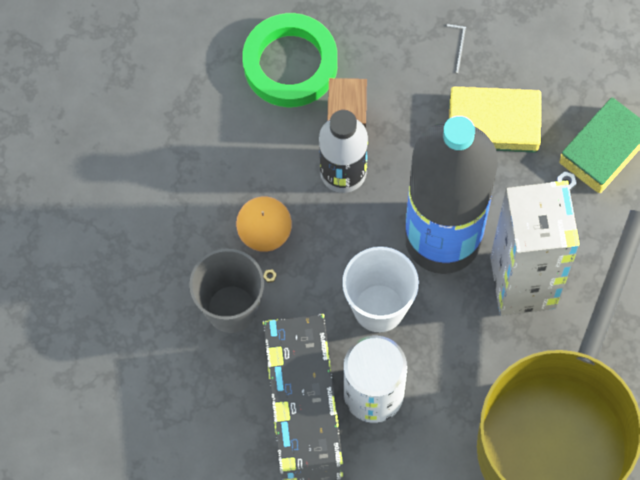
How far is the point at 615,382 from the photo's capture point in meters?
1.903

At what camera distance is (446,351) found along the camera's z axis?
6.563 feet

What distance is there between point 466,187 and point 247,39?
42.7 centimetres

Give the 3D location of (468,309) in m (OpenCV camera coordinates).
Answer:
(0.168, 0.079, 2.017)

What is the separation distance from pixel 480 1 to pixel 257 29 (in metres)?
0.272

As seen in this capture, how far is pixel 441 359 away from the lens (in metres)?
1.997

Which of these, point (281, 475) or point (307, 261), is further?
point (307, 261)

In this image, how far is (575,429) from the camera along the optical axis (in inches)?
77.32

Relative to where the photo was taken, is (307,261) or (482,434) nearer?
(482,434)

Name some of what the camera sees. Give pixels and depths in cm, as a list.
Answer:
- cup (380, 287): 202.3 cm

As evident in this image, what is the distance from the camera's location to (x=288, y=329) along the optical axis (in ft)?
6.314

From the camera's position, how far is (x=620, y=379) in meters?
1.889

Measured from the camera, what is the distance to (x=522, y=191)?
6.020 ft

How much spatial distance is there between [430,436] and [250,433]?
0.652 feet

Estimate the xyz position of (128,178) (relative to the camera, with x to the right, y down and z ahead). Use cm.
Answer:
(-22.3, -7.2, 207.7)

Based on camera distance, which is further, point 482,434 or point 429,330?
point 429,330

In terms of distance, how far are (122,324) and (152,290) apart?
5.2cm

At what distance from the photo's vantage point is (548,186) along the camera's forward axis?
1836 mm
